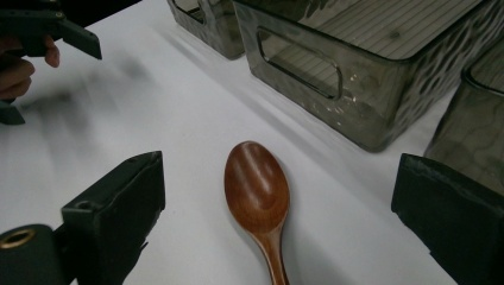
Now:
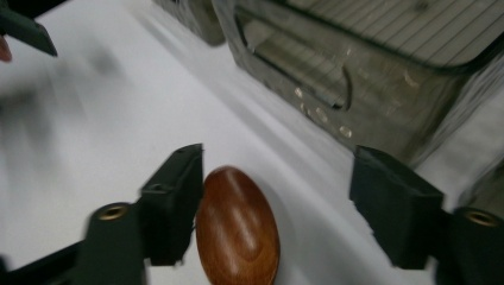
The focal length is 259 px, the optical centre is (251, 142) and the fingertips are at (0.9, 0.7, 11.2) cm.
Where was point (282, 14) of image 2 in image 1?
[295, 31]
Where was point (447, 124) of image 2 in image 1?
[405, 107]
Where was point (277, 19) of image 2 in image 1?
[291, 34]
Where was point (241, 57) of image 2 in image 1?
[257, 66]
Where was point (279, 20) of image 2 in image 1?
[293, 35]
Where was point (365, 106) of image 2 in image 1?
[350, 95]
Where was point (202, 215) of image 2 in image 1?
[229, 176]
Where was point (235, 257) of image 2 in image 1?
[256, 204]
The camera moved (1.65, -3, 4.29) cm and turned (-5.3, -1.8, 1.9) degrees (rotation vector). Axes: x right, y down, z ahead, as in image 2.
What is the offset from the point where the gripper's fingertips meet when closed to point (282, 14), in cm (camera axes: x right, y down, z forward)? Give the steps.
In image 1: (295, 31)
Lens distortion: small
Corrected for the turn = (295, 31) rotated by (5.3, 1.8, -1.9) degrees = (301, -1)
Parallax in x = 301 − 282 = 19 px
Pixels from centre = 301 − 251 = 50 px
Depth = (focal length × move right − pixels from centre × move ahead) ÷ parallax = (259 × 1.65 − 50 × 4.29) ÷ 19 = (427.35 − 214.5) ÷ 19 = 212.85 ÷ 19 = 11.2 cm
Right of the camera = (x − centre x) × depth ÷ focal length = (282 − 251) × 11.2 ÷ 259 = 1.3 cm
Down from the camera = (y − centre y) × depth ÷ focal length = (14 − 142) × 11.2 ÷ 259 = -5.5 cm
From the fingertips = (right, down, depth) − fingertips = (1.3, -5.5, 11.2) − (0.9, 0.7, 11.2) = (0.4, -6.2, 0.0) cm
Between the fingers? no
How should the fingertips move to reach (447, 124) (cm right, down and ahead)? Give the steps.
In image 1: (405, 107)
Lens distortion: small
Corrected for the turn = (405, 107) rotated by (5.3, 1.8, -1.9) degrees = (417, 76)
Parallax in y = 76 − 124 = -48 px
Pixels from centre = 76 − 142 = -66 px
Depth = (focal length × move down − pixels from centre × move ahead) ÷ parallax = (259 × (-3) − (-66) × 4.29) ÷ (-48) = (-777 − (-283.14)) ÷ (-48) = -493.86 ÷ (-48) = 10.3 cm
Right of the camera = (x − centre x) × depth ÷ focal length = (447 − 251) × 10.3 ÷ 259 = 7.8 cm
Down from the camera = (y − centre y) × depth ÷ focal length = (124 − 142) × 10.3 ÷ 259 = -0.7 cm
From the fingertips = (right, down, depth) − fingertips = (7.8, -0.7, 10.3) − (0.9, 0.7, 11.2) = (6.9, -1.4, -0.9) cm
Between the fingers? no
